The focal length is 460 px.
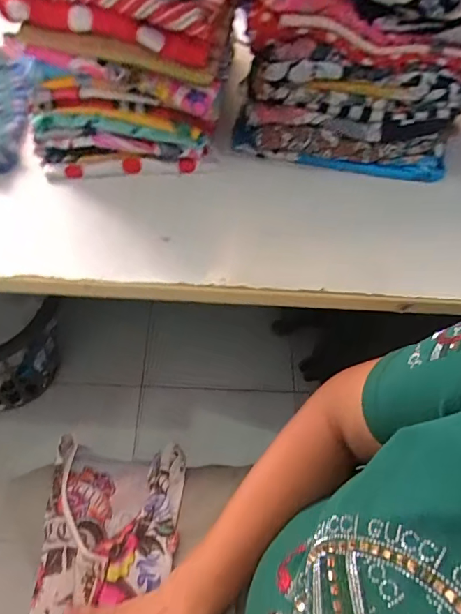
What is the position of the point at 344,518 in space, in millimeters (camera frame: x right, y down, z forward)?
(67, 126, 251)

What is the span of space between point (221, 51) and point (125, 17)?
0.09 metres

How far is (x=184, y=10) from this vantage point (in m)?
0.43

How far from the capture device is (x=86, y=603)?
1.309 ft

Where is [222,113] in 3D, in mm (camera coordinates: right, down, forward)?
(-13, -233, 652)

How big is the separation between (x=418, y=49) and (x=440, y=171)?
129 millimetres

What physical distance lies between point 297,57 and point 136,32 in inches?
6.34

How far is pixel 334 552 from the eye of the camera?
24.4cm

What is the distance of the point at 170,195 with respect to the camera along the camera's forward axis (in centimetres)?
60.0

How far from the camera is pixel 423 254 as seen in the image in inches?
24.98

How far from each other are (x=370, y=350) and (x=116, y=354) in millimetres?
622

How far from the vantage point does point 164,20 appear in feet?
1.46

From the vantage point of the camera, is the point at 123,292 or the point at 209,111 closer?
the point at 123,292

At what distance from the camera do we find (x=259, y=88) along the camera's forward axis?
1.801 feet

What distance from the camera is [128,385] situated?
1.16 metres

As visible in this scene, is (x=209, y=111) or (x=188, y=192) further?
(x=188, y=192)

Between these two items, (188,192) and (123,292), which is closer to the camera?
(123,292)

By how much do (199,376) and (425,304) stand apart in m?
0.77

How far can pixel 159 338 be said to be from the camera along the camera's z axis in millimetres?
1107

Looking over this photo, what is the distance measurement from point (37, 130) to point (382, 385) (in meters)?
0.45

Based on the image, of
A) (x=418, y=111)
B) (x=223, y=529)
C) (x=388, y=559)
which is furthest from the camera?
(x=418, y=111)

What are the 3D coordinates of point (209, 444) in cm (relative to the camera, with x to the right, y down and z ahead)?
(-5.7, 36.8, 114.3)

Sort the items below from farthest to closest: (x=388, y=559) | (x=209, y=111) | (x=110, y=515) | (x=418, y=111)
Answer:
1. (x=418, y=111)
2. (x=209, y=111)
3. (x=110, y=515)
4. (x=388, y=559)
